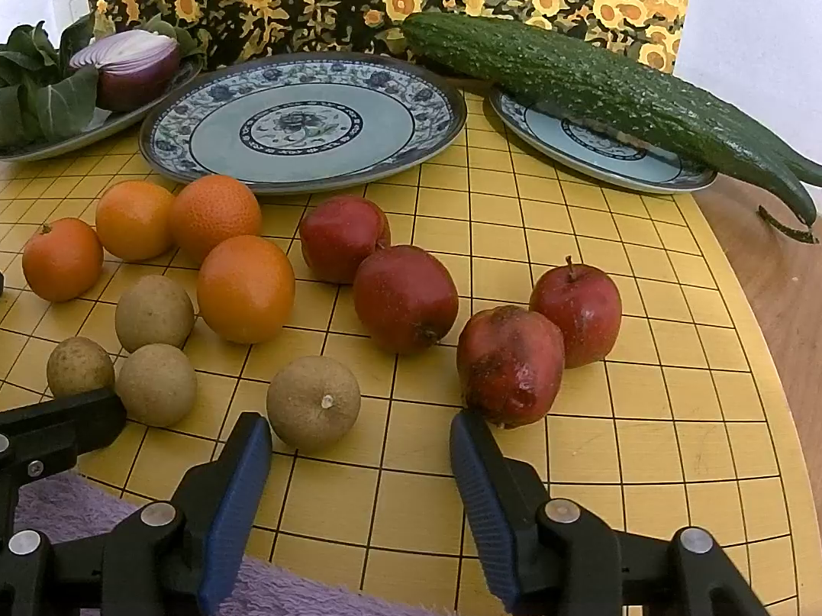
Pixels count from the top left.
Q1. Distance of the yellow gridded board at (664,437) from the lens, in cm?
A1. 12 cm

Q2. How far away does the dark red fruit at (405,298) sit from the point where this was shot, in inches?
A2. 5 in

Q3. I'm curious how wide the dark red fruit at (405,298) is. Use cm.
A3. 3 cm

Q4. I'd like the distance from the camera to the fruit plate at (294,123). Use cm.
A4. 25 cm

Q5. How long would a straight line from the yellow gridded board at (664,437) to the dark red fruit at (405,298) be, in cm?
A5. 9 cm

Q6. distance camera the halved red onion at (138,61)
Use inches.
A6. 9 in

